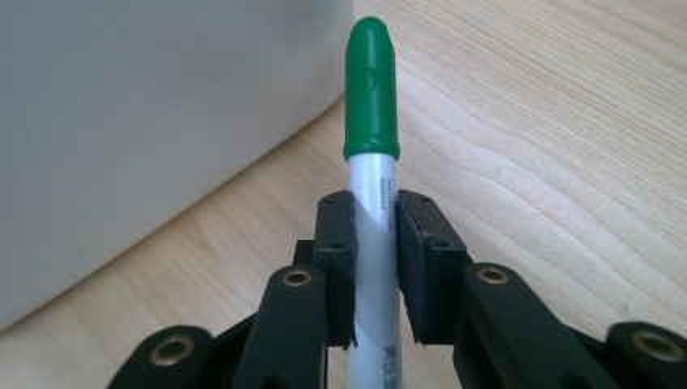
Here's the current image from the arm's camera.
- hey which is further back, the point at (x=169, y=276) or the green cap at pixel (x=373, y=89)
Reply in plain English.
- The point at (x=169, y=276) lies farther out.
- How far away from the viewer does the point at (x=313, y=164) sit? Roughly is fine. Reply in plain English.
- About 17 centimeters.
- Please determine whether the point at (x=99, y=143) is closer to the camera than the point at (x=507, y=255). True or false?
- true
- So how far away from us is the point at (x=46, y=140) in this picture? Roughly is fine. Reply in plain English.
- Roughly 9 centimeters from the viewpoint.
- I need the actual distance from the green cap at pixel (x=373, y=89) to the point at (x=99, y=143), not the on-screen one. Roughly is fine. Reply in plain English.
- That's roughly 8 centimeters.
